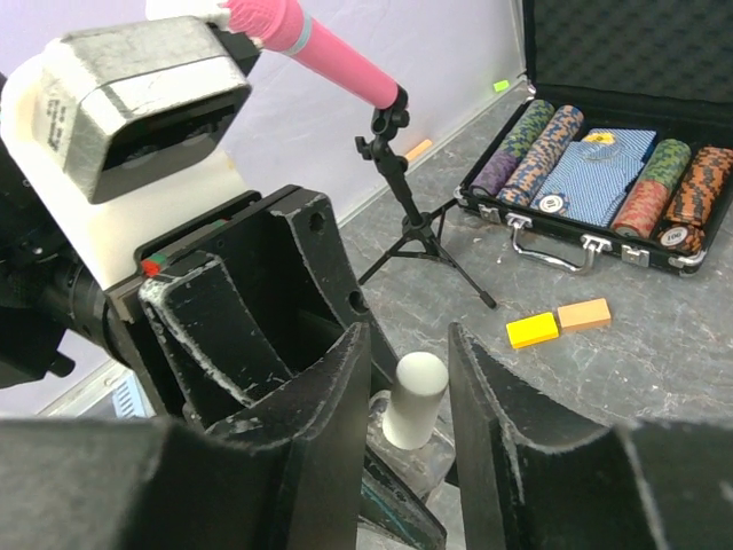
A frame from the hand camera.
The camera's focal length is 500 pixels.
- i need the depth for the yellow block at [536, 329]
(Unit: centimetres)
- Looks like 52.2 centimetres.
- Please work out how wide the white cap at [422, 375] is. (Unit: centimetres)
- roughly 1.4 centimetres
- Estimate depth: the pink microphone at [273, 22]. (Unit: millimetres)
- Depth: 330 millimetres.
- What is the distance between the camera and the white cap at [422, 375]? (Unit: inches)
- About 5.5 inches from the camera.
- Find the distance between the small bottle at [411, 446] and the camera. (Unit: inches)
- The depth is 6.2 inches.
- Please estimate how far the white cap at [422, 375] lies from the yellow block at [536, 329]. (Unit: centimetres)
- About 40.2 centimetres.
